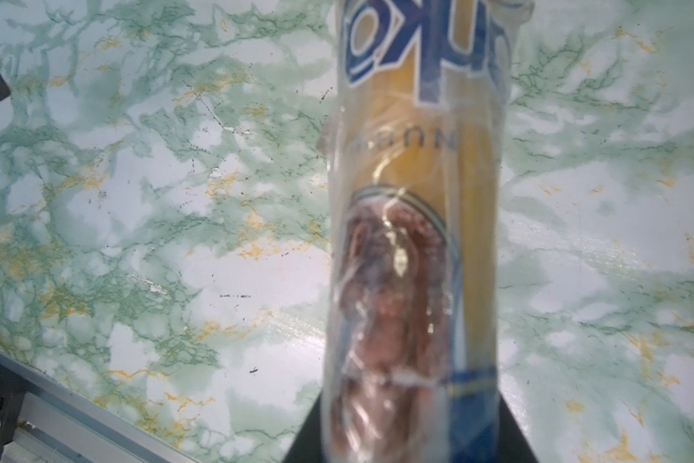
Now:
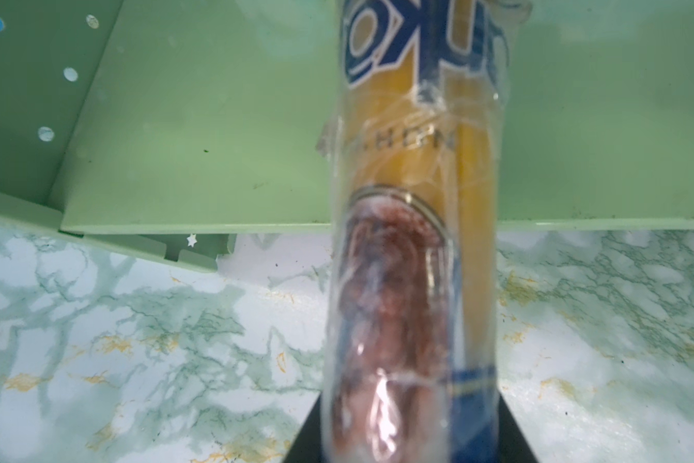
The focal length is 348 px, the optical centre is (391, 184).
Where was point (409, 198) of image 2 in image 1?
moved
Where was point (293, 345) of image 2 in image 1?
[226, 8]
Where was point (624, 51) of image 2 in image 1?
out of view
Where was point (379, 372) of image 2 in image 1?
moved
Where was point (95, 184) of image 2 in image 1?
out of view
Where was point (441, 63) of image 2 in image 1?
moved
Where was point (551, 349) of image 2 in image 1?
out of view
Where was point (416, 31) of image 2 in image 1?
moved
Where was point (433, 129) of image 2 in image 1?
moved
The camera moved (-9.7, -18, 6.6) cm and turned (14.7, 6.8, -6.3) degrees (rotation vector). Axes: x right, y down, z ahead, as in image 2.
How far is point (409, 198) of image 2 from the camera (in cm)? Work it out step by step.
Same point in image 1: it moved, so can't triangulate
Depth ≈ 5.8 cm
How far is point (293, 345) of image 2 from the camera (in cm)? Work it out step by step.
Same point in image 1: (226, 8)
Lens distortion: small, but non-square pixels can throw off triangulation
Depth ≈ 23.5 cm
